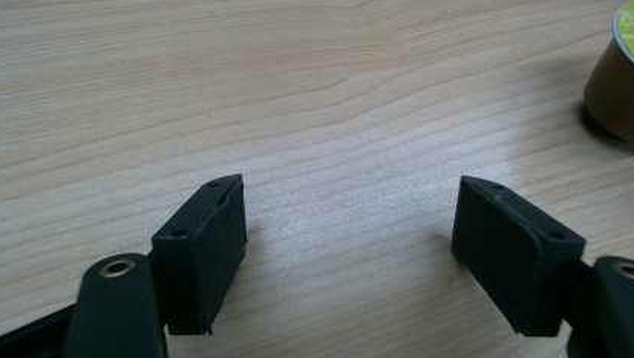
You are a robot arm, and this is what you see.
[request] I need the actual distance from the point at [308, 302] to the small capsule located at [620, 68], not the on-screen one. (Unit: centimeters) Digits only.
[reply] 12.1
[request] How far back from the lens is the small capsule located at [620, 68]? (Unit: centimeters) Digits only.
[reply] 10.3
[request] From the camera, how far is the point at [308, 302]? (Unit: centimeters) Digits only.
[reply] 9.8
[request] distance from the point at [372, 263] to the point at [305, 234]? (Unit: centimeters) Digits only.
[reply] 2.3
[request] is the point at [562, 52] more distant from the lens than the point at [305, 234]
[reply] Yes.
[request] the point at [372, 263] vs the point at [68, 104], which is further away
[reply] point at [68, 104]
